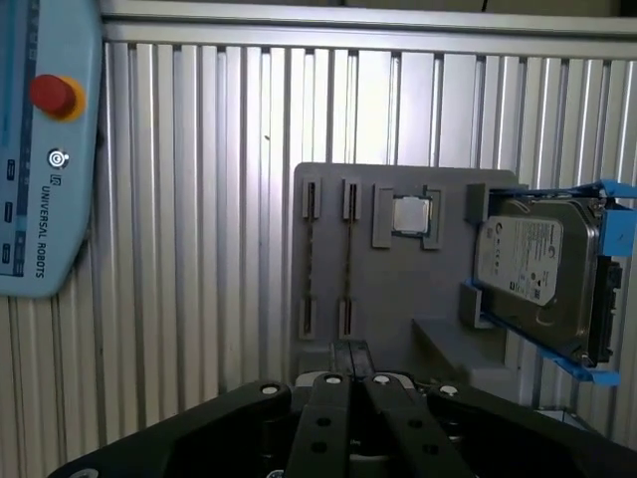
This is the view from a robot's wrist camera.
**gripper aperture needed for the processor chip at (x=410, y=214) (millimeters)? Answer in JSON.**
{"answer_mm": 31}

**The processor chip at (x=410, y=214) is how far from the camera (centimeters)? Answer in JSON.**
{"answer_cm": 36}

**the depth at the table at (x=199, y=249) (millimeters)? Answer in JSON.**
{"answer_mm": 373}

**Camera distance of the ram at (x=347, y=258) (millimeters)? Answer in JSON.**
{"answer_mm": 366}

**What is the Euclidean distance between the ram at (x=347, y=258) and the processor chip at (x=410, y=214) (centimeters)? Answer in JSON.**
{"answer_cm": 7}

